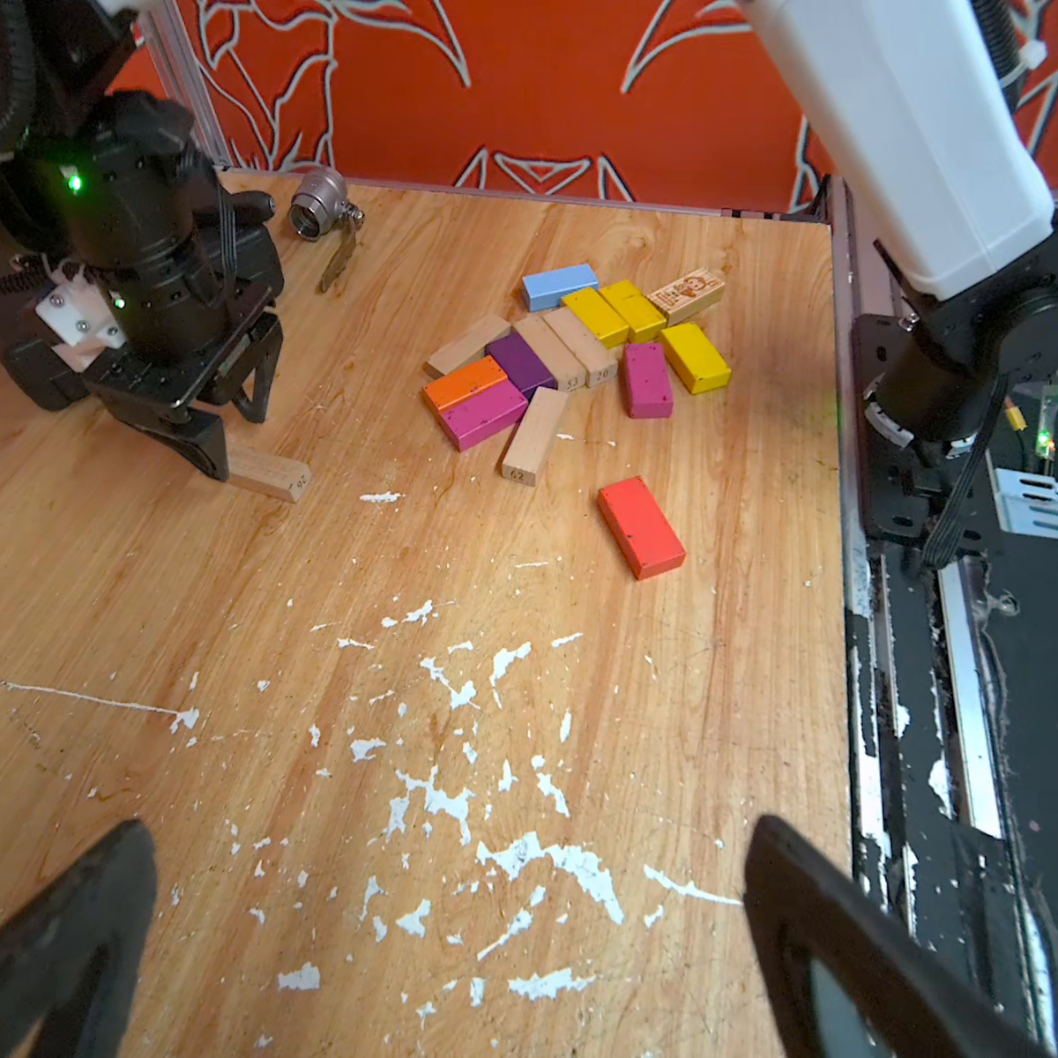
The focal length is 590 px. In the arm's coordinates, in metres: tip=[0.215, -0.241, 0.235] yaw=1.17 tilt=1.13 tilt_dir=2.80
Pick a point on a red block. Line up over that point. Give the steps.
Red block: at (642, 527)
Spot straight below the gripper: (505, 944)
Offset right in the image ≈ 0.098 m
Offset up in the image ≈ 0.199 m
Image right, in the arm's axes = (cos(yaw), sin(yaw)) = (cos(1.17), sin(1.17)) = (0.390, 0.921)
Image up, in the arm's axes = (-sin(yaw), cos(yaw)) = (-0.921, 0.390)
Move = offset right * image right + offset up * image up = 0.098 * (0.390, 0.921) + 0.199 * (-0.921, 0.390) = (-0.145, 0.168) m
New position = tip + move = (0.215, -0.241) + (-0.145, 0.168) = (0.070, -0.073) m
Length of the move = sqrt((-0.145)^2 + 0.168^2) = 0.222 m
Lined up to begin with (within 0.02 m)? 0.222 >= 0.02, so no
